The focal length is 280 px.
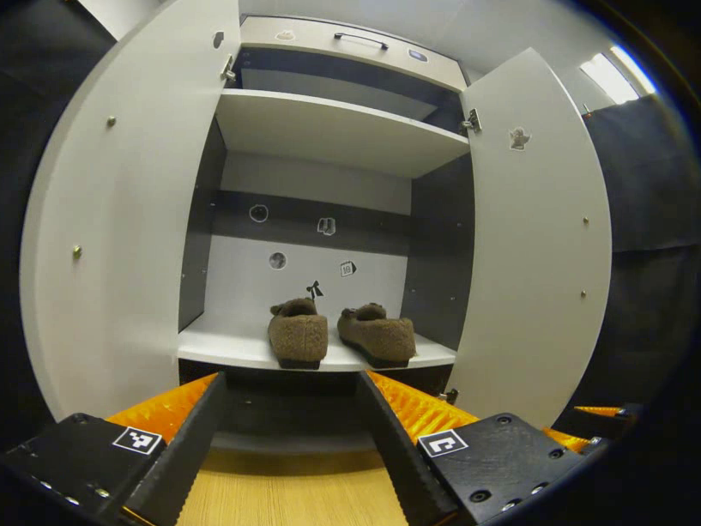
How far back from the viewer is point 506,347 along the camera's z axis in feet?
1.108

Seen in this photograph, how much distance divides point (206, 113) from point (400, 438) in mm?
436

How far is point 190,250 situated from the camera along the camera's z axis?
15.46 inches

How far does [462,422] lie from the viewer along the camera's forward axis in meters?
0.090

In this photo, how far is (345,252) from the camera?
0.638 m

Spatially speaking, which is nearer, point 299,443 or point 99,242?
point 99,242

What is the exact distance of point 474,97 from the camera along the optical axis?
418mm

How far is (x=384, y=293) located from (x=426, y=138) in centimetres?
42.1

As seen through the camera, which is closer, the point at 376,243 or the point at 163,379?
the point at 163,379

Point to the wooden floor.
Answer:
[288,501]

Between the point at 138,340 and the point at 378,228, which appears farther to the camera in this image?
the point at 378,228

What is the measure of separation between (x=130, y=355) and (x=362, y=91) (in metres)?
0.685

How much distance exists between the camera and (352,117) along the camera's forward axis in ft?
1.316

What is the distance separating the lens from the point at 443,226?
55.9 centimetres

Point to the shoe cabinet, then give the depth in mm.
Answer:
[341,128], 440 mm

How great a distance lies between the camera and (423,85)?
473 mm

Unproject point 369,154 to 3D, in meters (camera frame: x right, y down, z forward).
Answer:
(0.048, -0.262, 0.549)

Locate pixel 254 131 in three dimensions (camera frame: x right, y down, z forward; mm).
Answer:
(-176, -290, 451)

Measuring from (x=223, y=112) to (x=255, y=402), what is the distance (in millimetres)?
656
